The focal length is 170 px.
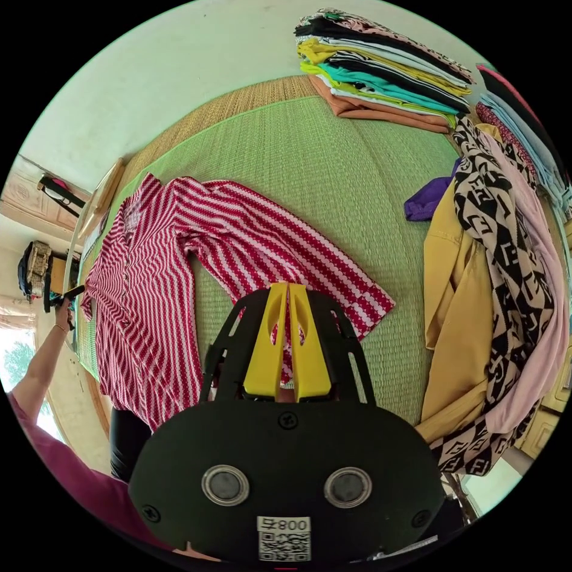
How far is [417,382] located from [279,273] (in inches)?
9.24

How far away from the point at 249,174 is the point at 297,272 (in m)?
0.214

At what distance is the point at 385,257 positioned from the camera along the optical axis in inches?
7.54

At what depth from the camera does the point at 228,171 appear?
0.282m

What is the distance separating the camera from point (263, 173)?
0.853 feet

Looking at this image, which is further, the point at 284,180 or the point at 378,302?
the point at 284,180

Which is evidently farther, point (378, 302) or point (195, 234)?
point (195, 234)

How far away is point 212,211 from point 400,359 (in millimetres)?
356

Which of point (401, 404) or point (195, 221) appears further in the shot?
point (195, 221)

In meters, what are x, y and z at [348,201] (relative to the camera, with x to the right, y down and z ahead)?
(0.090, -0.121, 0.214)

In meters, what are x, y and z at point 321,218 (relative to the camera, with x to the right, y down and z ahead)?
(0.049, -0.095, 0.222)

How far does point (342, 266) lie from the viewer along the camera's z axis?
0.196 metres

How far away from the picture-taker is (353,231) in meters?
0.208

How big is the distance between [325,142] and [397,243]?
22.2cm

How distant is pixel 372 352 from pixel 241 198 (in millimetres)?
292

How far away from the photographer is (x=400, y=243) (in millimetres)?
187

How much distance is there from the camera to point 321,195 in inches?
8.90

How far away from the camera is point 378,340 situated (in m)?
0.180

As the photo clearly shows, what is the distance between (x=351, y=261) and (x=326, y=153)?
202 millimetres

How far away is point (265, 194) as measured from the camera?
0.249m

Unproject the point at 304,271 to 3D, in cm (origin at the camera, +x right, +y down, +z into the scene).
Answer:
(2.3, -1.8, 20.1)
